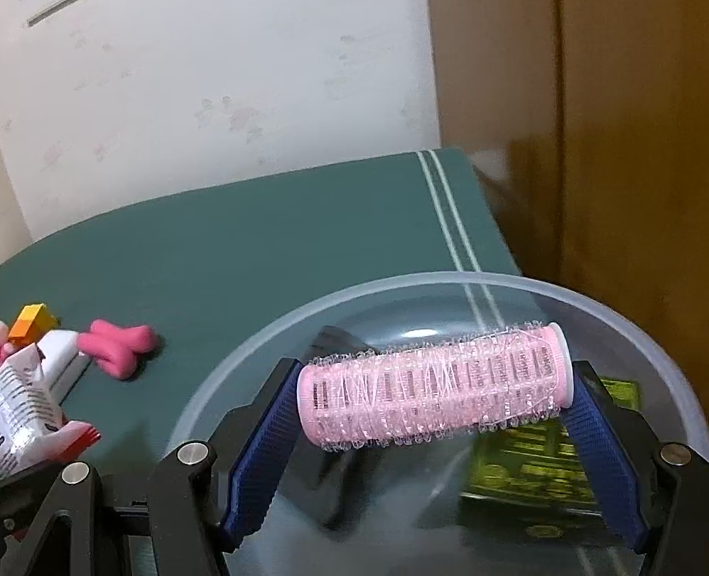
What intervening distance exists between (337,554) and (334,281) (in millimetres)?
192

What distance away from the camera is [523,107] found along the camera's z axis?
11.46 inches

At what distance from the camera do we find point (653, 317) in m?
0.184

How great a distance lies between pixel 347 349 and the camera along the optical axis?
0.618 ft

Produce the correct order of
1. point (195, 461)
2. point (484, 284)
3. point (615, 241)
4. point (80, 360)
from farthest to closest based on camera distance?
point (80, 360)
point (484, 284)
point (615, 241)
point (195, 461)

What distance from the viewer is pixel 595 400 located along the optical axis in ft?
0.282

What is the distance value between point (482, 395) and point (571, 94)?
0.666 feet

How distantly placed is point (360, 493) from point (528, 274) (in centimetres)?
26.1

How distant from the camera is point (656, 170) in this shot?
0.155 m

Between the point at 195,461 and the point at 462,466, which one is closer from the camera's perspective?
the point at 195,461

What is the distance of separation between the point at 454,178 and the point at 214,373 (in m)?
0.251

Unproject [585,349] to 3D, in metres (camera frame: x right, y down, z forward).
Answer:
(0.117, 0.034, 0.202)

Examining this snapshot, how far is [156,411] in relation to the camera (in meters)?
0.251

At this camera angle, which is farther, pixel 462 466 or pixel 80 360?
pixel 80 360

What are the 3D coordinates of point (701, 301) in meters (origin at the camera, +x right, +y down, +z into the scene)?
(0.146, 0.010, 0.143)

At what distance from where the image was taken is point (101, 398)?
0.880ft

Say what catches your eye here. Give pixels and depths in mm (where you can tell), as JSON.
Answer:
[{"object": "clear plastic bowl", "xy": [661, 361]}, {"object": "pink hair roller", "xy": [435, 393], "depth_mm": 101}]

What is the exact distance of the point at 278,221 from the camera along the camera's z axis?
374 millimetres
